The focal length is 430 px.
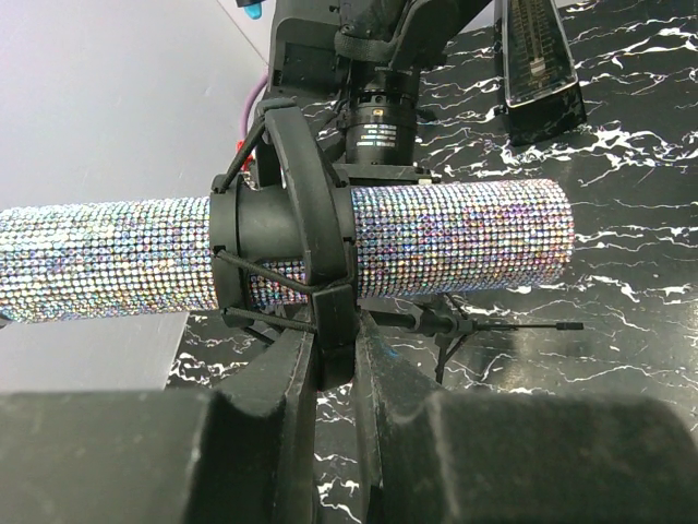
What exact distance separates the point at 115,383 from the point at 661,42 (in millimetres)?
865

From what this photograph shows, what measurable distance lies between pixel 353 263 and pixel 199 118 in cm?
73.0

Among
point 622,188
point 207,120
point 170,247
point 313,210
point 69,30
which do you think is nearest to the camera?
point 313,210

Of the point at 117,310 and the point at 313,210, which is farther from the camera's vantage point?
the point at 117,310

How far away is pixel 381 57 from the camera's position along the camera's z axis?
289 millimetres

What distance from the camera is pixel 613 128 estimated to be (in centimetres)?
51.3

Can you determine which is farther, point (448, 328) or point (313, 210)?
point (448, 328)

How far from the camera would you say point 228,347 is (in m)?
0.657

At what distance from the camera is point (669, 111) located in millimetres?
491

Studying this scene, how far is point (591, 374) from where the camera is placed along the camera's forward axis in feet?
1.389

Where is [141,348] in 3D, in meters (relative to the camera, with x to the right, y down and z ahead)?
(-0.309, 0.129, 0.657)

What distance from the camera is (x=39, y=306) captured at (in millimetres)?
132

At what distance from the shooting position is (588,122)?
20.91 inches

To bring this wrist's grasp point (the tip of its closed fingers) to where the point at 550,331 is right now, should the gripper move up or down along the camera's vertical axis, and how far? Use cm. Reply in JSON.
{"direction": "down", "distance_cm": 5.2}

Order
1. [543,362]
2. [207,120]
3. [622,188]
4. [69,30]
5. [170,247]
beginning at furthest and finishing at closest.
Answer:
1. [207,120]
2. [69,30]
3. [622,188]
4. [543,362]
5. [170,247]

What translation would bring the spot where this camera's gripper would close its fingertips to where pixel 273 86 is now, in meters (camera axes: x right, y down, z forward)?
(-0.049, -0.152, 0.169)

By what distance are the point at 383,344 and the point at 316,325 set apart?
0.019 metres

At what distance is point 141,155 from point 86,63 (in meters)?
0.138

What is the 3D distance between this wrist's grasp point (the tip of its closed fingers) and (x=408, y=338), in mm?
395

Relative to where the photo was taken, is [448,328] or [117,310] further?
[448,328]

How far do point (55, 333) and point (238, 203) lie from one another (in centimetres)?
55.4

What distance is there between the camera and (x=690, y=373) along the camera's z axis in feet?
1.274

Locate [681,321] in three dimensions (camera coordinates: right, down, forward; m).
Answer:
(0.328, 0.054, 0.407)

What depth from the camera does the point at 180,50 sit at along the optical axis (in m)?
0.718

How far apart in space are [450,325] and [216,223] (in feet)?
0.985

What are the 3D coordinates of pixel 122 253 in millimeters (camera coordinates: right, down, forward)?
(-66, -4, 129)

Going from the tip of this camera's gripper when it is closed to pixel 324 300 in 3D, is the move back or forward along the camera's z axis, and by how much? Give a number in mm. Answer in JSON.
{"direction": "back", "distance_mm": 39}
